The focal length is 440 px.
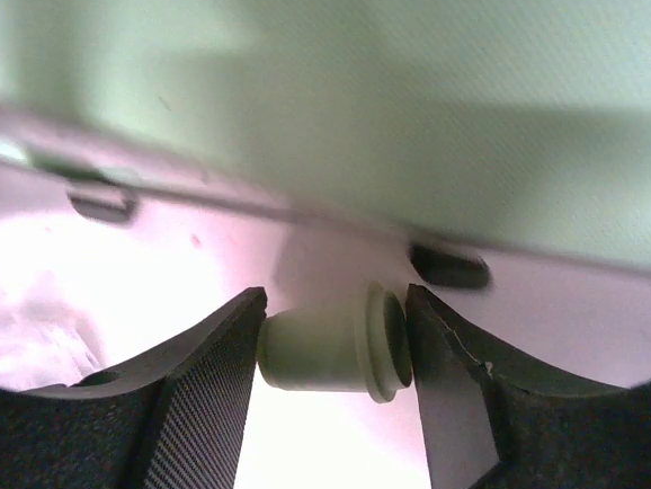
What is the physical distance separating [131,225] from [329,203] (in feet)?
0.254

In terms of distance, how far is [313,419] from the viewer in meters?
0.152

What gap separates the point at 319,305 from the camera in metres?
0.139

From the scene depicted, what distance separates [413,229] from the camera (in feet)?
0.482

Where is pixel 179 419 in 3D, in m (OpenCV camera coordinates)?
(-0.025, 0.030, 0.075)

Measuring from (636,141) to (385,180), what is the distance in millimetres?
79

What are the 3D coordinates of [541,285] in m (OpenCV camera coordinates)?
(0.069, 0.013, 0.139)

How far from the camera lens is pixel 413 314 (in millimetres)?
135

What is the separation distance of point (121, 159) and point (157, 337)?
2.63 inches

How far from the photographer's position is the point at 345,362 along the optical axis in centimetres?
12.3

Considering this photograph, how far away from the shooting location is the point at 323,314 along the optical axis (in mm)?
132

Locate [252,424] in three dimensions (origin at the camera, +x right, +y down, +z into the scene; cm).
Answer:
(-2.6, 6.3, 15.6)

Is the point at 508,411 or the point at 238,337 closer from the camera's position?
the point at 508,411

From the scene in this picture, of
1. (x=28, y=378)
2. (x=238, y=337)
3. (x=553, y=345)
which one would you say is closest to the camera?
(x=238, y=337)

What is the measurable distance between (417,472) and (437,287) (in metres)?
0.061

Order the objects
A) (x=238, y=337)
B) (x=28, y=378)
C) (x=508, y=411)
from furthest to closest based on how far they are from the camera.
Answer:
(x=28, y=378) > (x=238, y=337) > (x=508, y=411)

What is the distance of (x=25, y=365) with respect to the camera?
0.536 ft

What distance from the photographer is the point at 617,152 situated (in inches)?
5.33

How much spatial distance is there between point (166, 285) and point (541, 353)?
5.21 inches

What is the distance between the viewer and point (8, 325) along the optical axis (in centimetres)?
16.7

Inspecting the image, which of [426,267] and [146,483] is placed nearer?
[146,483]

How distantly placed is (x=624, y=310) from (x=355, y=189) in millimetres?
93

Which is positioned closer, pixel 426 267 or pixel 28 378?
pixel 426 267
